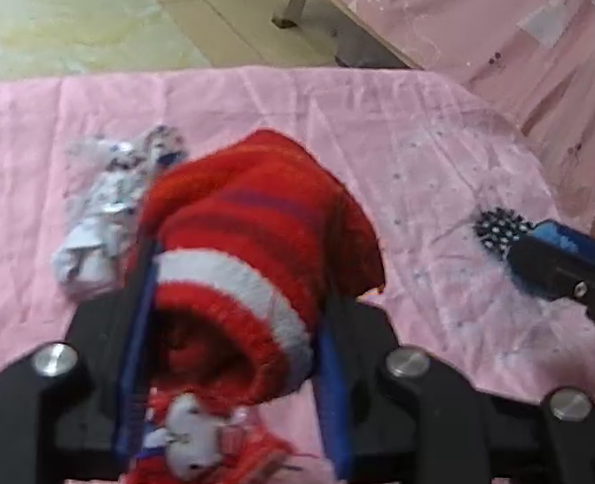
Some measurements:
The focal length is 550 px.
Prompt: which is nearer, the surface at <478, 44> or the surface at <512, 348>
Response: surface at <512, 348>

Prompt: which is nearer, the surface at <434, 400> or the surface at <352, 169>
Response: surface at <434, 400>

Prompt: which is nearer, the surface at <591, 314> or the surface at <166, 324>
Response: surface at <166, 324>

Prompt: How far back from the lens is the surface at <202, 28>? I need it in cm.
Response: 171.6

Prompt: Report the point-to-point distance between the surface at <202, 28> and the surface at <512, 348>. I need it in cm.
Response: 168.9

